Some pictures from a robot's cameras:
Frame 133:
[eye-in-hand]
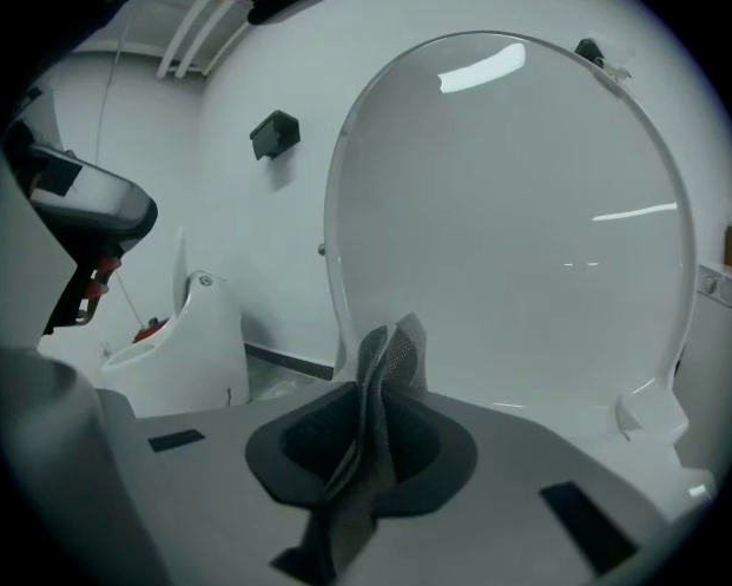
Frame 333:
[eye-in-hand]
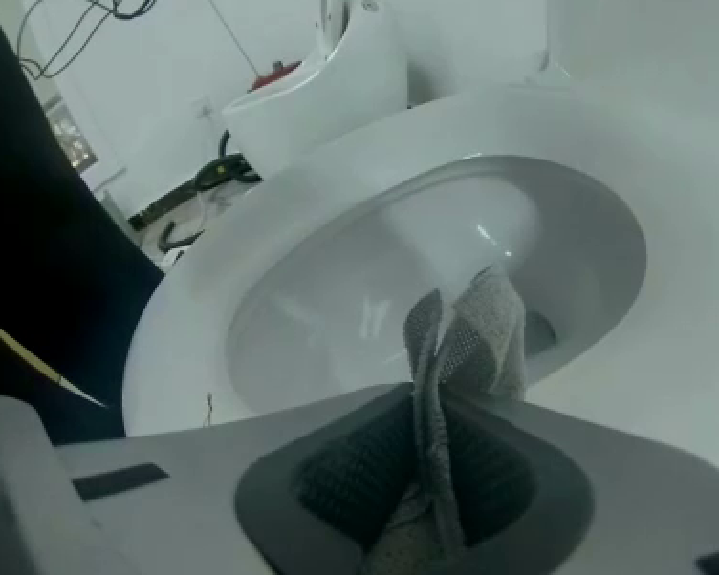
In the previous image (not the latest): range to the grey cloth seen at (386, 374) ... 10.5 centimeters.
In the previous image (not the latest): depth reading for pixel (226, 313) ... 64.2 centimeters.
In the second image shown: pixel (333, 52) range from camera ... 71.9 centimeters.
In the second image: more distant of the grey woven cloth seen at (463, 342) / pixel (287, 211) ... Pixel (287, 211).
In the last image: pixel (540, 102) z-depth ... 22.6 centimeters.
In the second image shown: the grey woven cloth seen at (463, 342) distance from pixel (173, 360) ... 18.9 centimeters.
